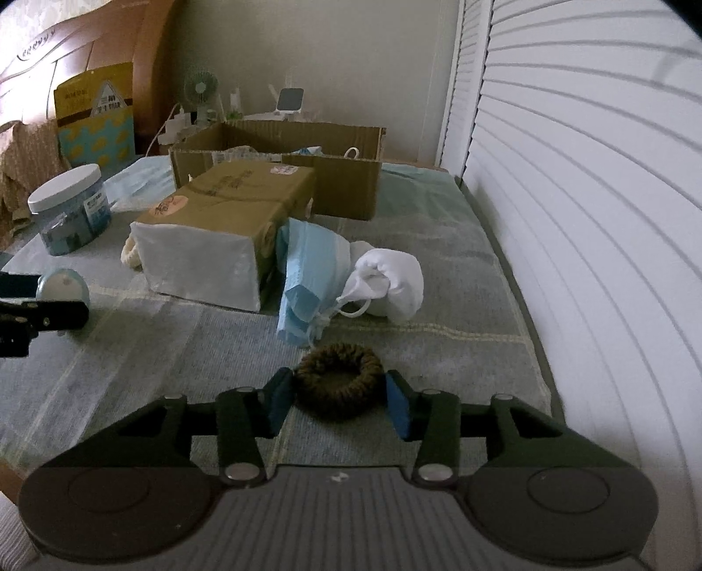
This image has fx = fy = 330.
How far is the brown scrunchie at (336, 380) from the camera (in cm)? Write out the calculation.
Actual size ≈ 3.8 cm
Opposite edges: (334, 343), (346, 420)
Apparent size = √((346 - 334)² + (420 - 343)²) = 78 px
Depth = focal length · actual size / apparent size = 330 · 3.8 / 78 = 16.1 cm
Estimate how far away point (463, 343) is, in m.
0.197
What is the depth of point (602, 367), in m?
0.137
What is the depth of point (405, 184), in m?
0.389
